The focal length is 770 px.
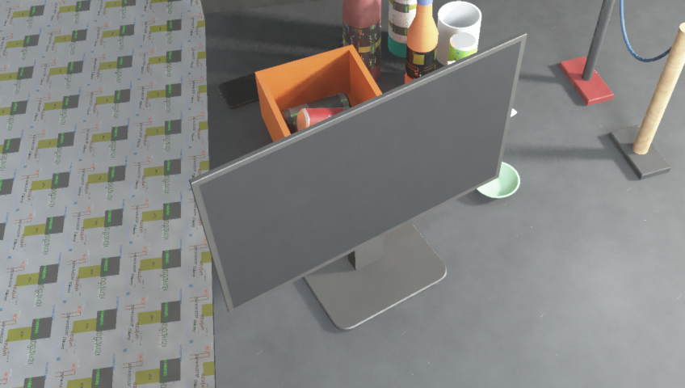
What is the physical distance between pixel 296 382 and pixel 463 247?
1.235 ft

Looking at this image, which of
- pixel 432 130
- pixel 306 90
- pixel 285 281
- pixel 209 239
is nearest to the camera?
pixel 209 239

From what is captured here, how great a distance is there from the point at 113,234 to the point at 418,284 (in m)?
1.44

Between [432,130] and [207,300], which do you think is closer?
[432,130]

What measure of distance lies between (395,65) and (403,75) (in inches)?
1.35

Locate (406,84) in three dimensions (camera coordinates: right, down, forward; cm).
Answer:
(8.5, -14.6, 102.6)

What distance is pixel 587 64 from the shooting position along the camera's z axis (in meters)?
1.54

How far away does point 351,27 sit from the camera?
1.50 metres

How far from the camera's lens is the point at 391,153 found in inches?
43.67

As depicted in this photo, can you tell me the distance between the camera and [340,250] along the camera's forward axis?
122.1 centimetres

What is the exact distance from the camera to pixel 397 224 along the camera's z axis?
4.122 ft

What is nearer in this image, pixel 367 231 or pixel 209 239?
pixel 209 239

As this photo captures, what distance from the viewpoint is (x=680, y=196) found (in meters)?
1.40

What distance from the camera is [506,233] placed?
1.36 m

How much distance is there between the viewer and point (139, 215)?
8.161ft

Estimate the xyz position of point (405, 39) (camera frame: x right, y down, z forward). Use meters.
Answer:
(0.133, -0.324, 1.615)

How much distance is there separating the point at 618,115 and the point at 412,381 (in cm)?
70.9
